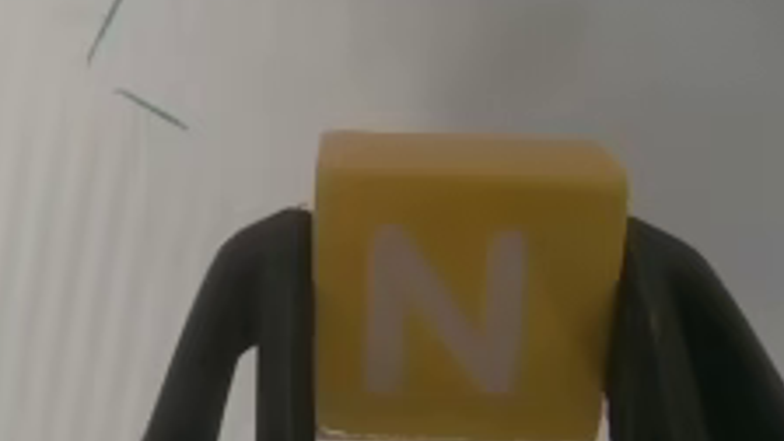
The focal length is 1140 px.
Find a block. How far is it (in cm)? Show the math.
Position in the image: (463, 222)
Edges: (316, 288), (614, 288)
Span in the image = 614 - 316 = 298 px
True span ≈ 2.9 cm
Depth = focal length × true span / span in the image = 1140 × 2.9 / 298 = 11.1 cm
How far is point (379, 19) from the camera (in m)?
0.152
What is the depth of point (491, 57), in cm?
15.5
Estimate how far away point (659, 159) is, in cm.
16.1
